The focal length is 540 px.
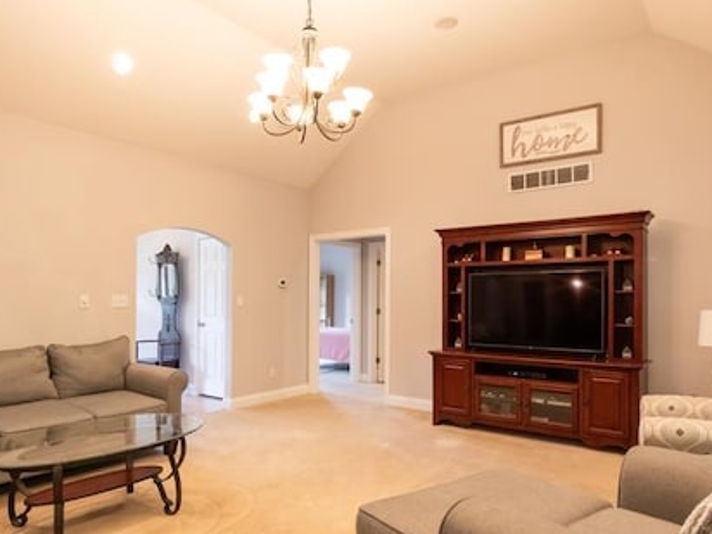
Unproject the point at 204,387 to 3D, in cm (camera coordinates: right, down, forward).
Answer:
(-193, 155, 673)

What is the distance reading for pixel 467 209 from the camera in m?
5.83

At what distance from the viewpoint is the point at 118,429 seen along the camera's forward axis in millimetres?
3355

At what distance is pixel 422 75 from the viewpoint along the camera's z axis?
5.60m

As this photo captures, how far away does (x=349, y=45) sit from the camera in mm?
4825

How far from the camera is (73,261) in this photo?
15.9 feet

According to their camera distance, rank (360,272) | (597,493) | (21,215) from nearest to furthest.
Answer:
(597,493), (21,215), (360,272)

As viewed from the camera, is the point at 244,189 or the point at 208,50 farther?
the point at 244,189

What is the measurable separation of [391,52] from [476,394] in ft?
10.9

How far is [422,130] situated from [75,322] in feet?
13.6

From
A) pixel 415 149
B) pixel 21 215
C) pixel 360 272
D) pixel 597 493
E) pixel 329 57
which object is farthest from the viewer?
pixel 360 272

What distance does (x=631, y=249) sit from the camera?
4.70 metres

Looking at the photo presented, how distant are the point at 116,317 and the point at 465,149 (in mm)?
3977

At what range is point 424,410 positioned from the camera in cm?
599

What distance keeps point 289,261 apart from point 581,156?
364 centimetres

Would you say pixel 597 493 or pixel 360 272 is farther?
pixel 360 272

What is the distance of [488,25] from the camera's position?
14.9 feet

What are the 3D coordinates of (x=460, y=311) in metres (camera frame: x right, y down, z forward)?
(1.09, 0.48, 5.63)

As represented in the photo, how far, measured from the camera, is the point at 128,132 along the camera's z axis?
520 cm

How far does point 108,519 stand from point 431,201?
4.44 m

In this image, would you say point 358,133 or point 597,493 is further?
point 358,133

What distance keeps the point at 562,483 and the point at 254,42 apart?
4.28 metres

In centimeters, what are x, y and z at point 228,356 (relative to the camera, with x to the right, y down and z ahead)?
(-149, 106, 622)
